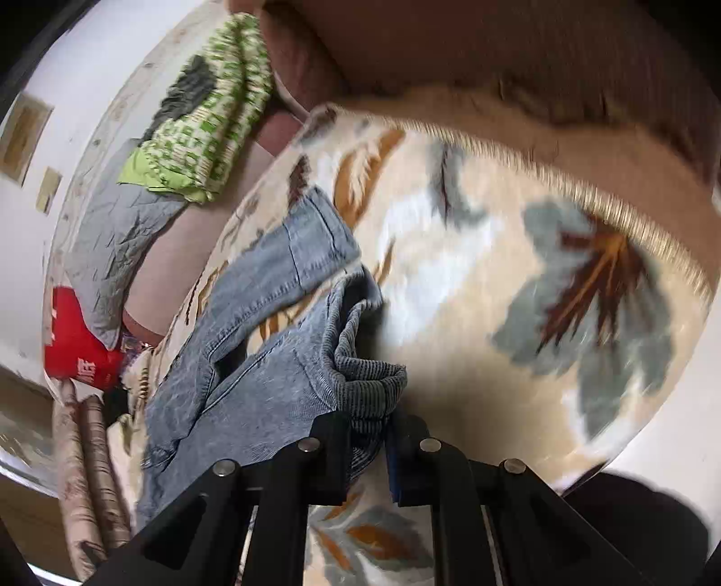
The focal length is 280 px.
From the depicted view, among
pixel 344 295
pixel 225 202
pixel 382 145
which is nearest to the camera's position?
pixel 344 295

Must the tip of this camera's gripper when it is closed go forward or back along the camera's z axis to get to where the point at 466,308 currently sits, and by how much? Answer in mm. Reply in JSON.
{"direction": "forward", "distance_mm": 32}

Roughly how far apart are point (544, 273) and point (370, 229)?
0.158m

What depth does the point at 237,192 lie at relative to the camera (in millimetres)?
561

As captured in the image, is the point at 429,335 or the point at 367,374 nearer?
the point at 367,374

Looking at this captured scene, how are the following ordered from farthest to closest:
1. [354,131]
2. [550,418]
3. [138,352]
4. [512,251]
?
[138,352] → [354,131] → [512,251] → [550,418]

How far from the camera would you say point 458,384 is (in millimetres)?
149

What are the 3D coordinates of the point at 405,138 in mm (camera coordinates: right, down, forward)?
(45, -198, 259)

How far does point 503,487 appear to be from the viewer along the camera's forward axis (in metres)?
0.059

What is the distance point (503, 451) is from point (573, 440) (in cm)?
4.0

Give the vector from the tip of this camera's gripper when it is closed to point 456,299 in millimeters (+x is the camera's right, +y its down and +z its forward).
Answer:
(56, -48, 38)

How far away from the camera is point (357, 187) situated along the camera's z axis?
28.1cm

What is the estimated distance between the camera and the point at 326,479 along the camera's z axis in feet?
0.224

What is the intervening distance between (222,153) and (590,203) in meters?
0.629

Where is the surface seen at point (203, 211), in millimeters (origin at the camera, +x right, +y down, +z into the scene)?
(-393, -257, 554)

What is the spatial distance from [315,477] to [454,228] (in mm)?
181

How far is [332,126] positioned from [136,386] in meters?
0.940

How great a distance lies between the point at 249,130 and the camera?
47.5 centimetres

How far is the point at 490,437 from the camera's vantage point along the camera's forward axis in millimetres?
128

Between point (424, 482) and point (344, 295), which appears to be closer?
point (424, 482)

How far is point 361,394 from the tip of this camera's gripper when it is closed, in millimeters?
23

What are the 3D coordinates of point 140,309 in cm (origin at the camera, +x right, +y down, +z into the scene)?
(-66.7, -2.3, 62.2)

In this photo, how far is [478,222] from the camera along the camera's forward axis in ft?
0.577

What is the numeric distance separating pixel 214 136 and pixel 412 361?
575mm

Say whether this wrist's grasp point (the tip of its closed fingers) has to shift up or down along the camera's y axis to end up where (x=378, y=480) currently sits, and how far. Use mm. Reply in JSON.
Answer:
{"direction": "down", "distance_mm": 70}

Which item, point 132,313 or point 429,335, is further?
point 132,313

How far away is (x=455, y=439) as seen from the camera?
139 millimetres
